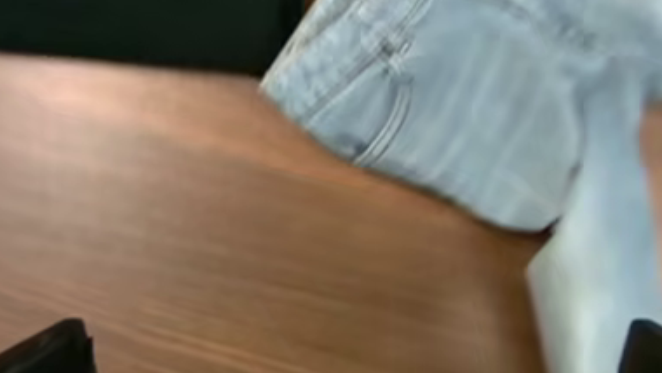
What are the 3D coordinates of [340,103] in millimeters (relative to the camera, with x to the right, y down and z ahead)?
(8, -67, 450)

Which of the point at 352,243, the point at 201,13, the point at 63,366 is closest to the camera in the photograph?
the point at 63,366

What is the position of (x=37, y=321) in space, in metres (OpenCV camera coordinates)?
(-0.209, 0.095, 0.420)

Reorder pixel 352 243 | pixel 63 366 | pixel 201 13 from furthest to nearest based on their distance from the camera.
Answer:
1. pixel 352 243
2. pixel 201 13
3. pixel 63 366

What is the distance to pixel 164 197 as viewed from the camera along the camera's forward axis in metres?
0.433

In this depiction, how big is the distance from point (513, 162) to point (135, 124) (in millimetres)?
300

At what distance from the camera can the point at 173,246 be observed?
432 mm

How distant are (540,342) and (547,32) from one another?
25.7cm

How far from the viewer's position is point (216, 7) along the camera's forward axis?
410mm

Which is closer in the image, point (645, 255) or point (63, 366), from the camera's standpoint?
point (63, 366)

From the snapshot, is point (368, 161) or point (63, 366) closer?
point (63, 366)

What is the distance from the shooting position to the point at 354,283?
17.45 inches

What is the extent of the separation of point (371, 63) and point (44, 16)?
0.244 meters

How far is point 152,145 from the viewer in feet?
1.425

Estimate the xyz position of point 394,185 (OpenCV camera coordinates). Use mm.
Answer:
(51, -1, 451)

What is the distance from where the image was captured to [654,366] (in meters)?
0.085

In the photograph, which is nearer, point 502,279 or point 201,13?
point 201,13

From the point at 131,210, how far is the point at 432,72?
0.849 ft

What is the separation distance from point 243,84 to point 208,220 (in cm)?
10.8

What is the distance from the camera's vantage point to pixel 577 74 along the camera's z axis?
1.528 feet

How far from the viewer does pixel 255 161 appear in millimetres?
441

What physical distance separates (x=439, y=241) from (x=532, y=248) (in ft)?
0.257

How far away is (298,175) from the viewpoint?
44.4cm
